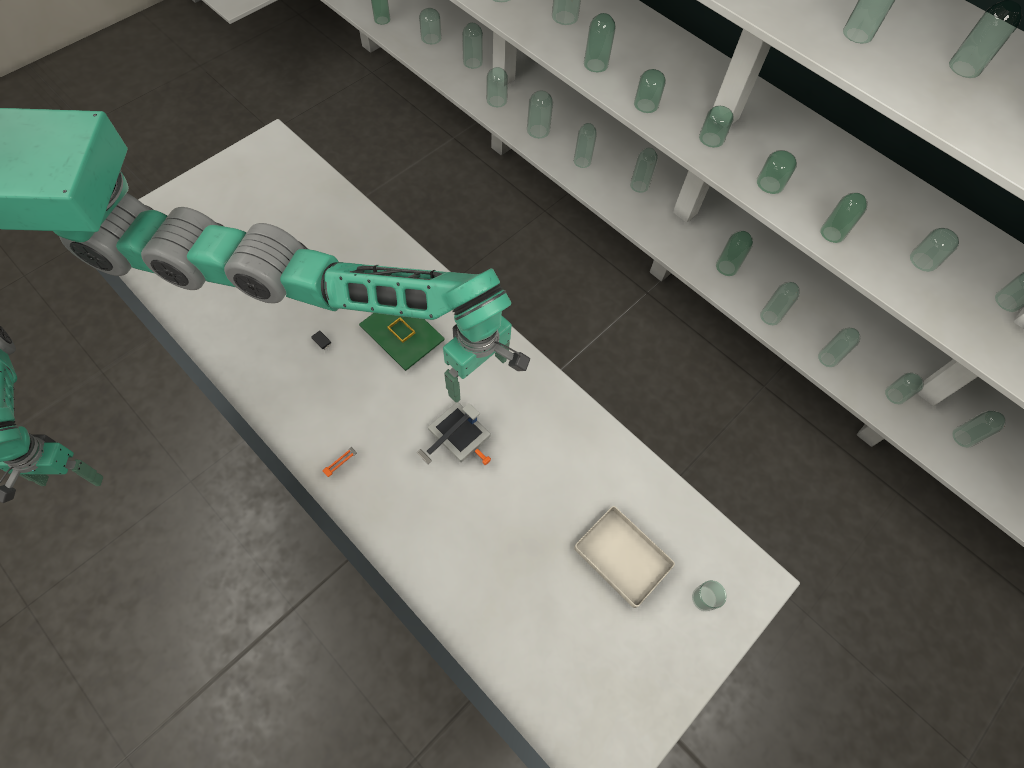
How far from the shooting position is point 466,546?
1423mm

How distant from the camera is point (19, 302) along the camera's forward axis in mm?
2588

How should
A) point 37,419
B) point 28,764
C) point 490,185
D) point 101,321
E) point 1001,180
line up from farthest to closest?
1. point 490,185
2. point 101,321
3. point 37,419
4. point 28,764
5. point 1001,180

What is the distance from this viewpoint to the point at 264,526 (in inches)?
88.11

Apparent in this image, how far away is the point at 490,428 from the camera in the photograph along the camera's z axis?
60.95 inches

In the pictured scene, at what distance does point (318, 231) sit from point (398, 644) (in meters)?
1.299

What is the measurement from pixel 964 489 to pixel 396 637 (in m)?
1.828

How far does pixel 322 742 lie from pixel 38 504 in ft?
4.195

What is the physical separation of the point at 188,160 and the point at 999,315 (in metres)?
3.130

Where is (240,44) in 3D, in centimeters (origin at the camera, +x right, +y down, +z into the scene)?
(-137.4, -171.8, 330.0)

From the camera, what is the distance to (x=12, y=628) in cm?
206.5

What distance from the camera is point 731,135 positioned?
2.010m

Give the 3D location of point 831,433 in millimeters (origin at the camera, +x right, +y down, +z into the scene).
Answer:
(1215, 188, 2480)

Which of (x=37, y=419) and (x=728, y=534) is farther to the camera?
(x=37, y=419)

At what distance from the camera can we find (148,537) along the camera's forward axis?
86.85 inches

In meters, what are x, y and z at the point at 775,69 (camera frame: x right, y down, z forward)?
(1.209, -1.443, 2.992)

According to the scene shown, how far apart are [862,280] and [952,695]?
1.393 meters

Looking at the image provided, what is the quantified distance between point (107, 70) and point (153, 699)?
2.897m

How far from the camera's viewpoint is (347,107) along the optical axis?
313.5cm

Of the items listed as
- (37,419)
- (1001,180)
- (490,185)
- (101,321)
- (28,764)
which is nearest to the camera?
(1001,180)

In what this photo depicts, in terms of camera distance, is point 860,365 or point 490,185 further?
point 490,185

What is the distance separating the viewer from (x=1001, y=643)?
2167 millimetres

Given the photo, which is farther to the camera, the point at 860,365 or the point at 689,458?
the point at 689,458
